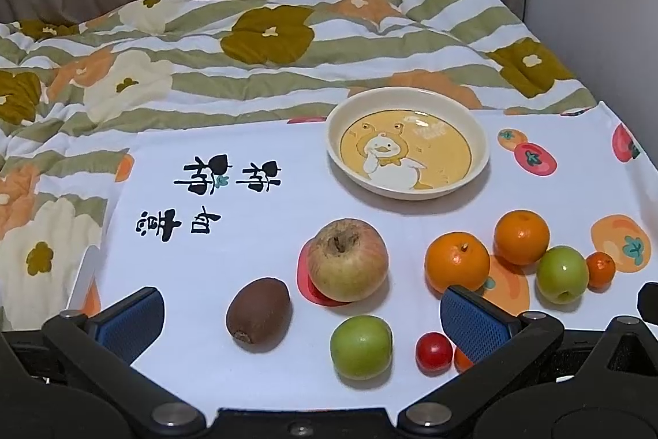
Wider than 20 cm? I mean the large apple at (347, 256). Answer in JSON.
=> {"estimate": false}
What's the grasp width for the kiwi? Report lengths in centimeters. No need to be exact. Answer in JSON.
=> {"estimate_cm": 5}
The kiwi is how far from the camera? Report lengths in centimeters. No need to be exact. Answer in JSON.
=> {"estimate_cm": 35}
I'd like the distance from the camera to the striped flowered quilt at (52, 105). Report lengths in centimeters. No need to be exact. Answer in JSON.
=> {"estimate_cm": 100}
